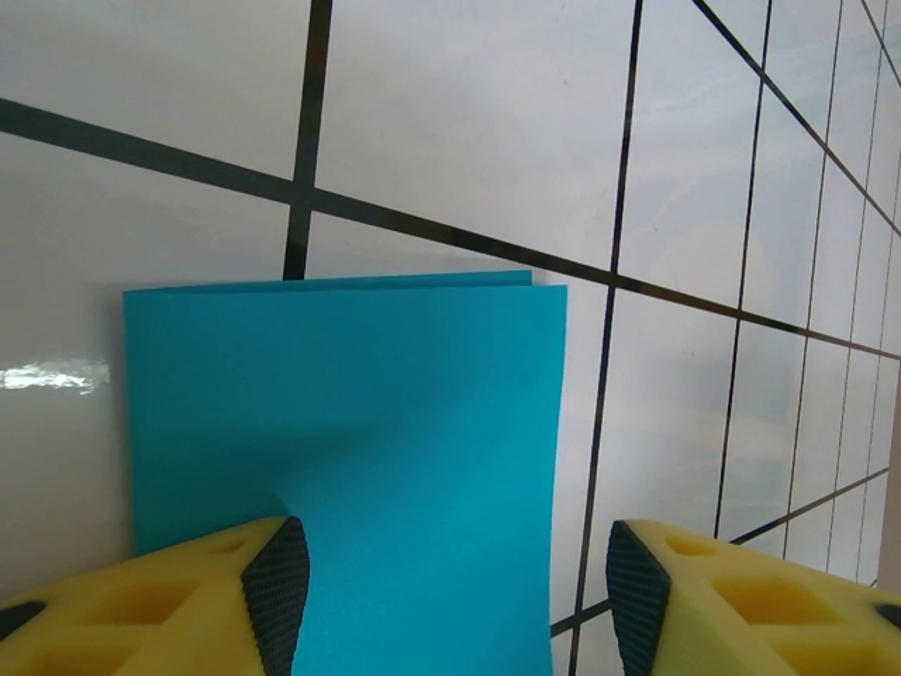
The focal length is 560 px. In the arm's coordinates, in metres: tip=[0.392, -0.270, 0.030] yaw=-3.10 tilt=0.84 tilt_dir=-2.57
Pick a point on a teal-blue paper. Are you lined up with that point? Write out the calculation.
Teal-blue paper: at (386, 416)
Where the gripper would land if lowered straight down: (383, 511)
Offset right in the image ≈ 0.001 m
Offset up in the image ≈ 0.019 m
Image right, in the arm's axes = (cos(yaw), sin(yaw)) = (cos(-3.10), sin(-3.10)) = (-0.999, -0.042)
Image up, in the arm's axes = (-sin(yaw), cos(yaw)) = (0.042, -0.999)
Move = offset right × image right + offset up × image up = 0.001 × (-0.999, -0.042) + 0.019 × (0.042, -0.999) = (0.000, -0.019) m
Goal = tip + move = (0.392, -0.270) + (0.000, -0.019) = (0.392, -0.289) m
Length of the move = √(0.000² + (-0.019)²) = 0.019 m
Lined up (within 0.02 m)? 0.019 < 0.02, so yes
